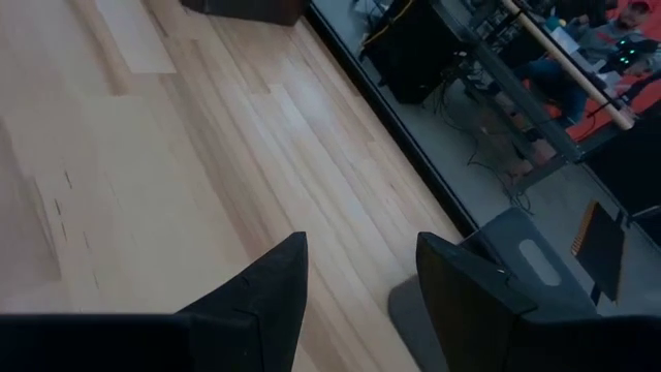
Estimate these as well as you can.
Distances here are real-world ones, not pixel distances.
The Euclidean distance from the spot at pixel (483, 81) to the spot at pixel (217, 208) measures 289 cm.
The distance from the camera to the spot at pixel (447, 200) is 44 cm.
From where the picture was taken, the spot at pixel (387, 288) is about 32 cm away.
From the lens, the spot at pixel (217, 208) is about 27 cm away.
The spot at pixel (549, 305) lies at roughly 6 cm from the camera.
Measured from the camera, the spot at pixel (35, 331) is 3 cm away.
